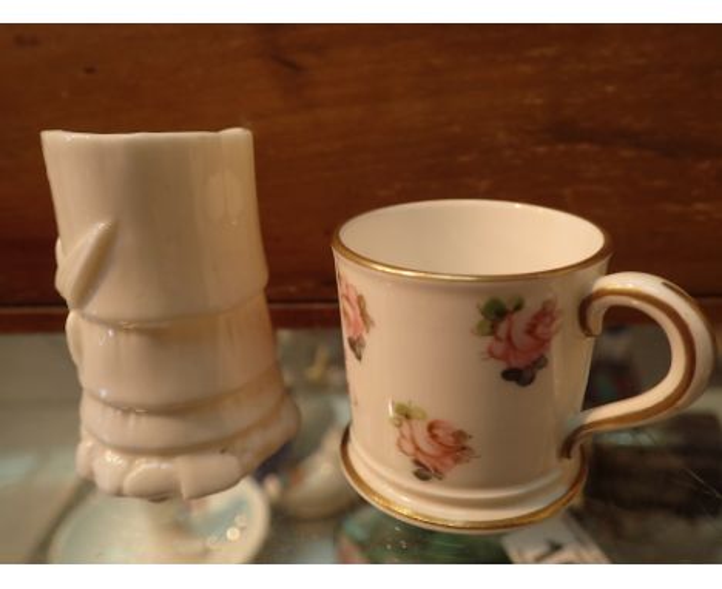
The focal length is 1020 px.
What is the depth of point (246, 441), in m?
0.18
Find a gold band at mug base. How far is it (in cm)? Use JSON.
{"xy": [458, 525], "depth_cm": 16.8}
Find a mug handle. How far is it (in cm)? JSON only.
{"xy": [681, 347], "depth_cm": 15.5}
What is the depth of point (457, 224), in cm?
19.3
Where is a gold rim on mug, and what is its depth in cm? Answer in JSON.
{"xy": [458, 276], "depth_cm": 15.3}
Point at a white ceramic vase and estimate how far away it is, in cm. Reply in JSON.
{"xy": [165, 309], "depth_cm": 17.0}
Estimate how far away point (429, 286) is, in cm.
15.4
